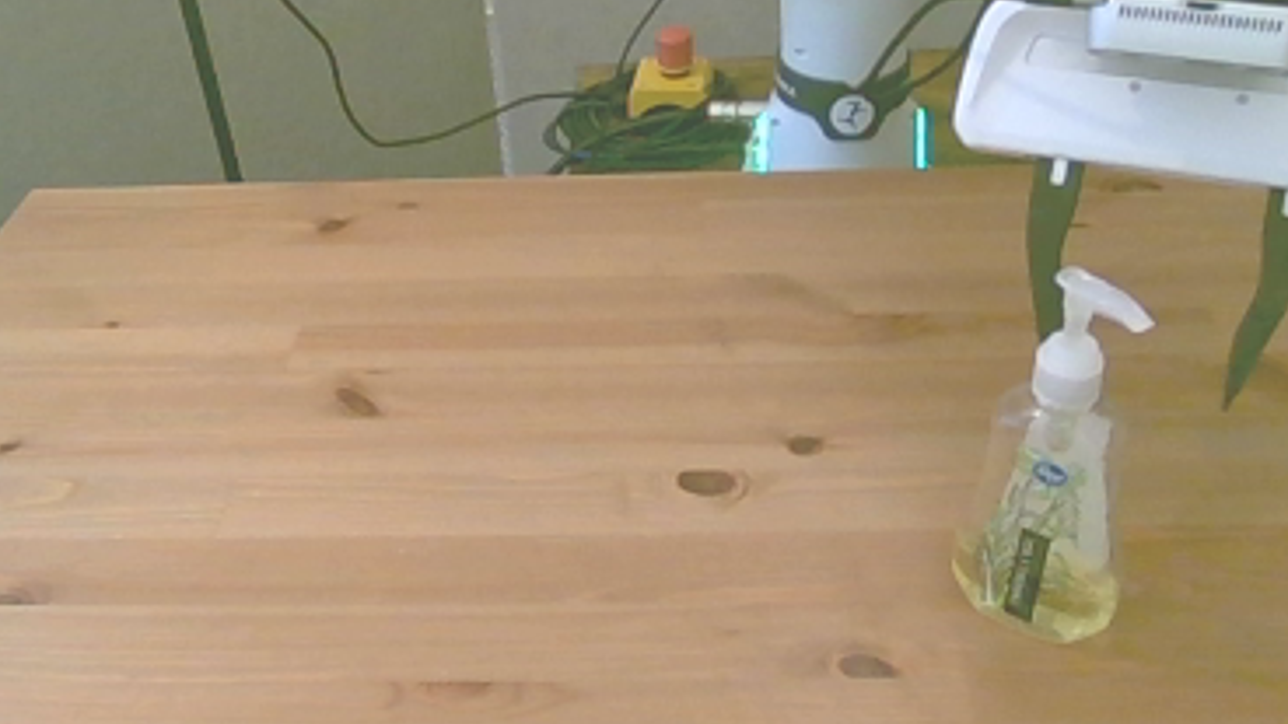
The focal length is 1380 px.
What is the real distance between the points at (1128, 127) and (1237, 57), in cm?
5.3
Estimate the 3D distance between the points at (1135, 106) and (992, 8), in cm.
7.7
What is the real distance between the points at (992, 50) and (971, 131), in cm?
3.7
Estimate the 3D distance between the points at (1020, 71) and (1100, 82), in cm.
3.5
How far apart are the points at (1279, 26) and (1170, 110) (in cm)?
5.5
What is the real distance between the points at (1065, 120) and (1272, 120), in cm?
8.5
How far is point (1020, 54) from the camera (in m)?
0.63
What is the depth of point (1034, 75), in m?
0.62
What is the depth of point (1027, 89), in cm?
62.5
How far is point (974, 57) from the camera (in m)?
0.63
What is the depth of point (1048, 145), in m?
0.62
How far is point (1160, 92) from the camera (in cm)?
60.5
